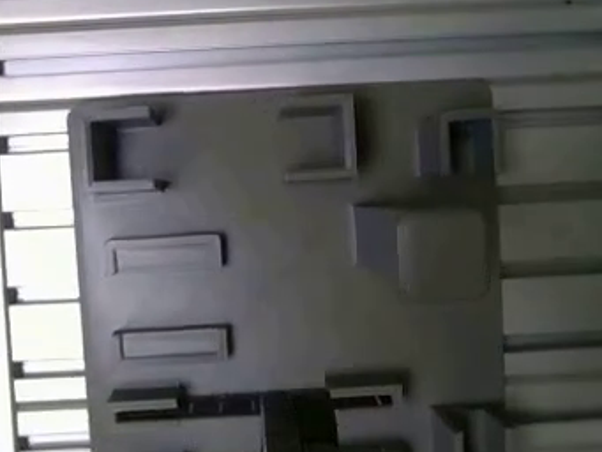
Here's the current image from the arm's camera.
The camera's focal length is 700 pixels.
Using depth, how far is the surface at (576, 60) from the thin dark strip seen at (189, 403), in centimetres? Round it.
27 cm.
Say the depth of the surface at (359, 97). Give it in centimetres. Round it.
36 cm.
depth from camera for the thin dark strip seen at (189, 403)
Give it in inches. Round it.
14 in.
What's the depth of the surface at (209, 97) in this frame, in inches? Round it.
14 in.
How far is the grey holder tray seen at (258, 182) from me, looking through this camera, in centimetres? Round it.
35 cm.
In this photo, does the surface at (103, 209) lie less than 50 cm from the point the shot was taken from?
Yes.
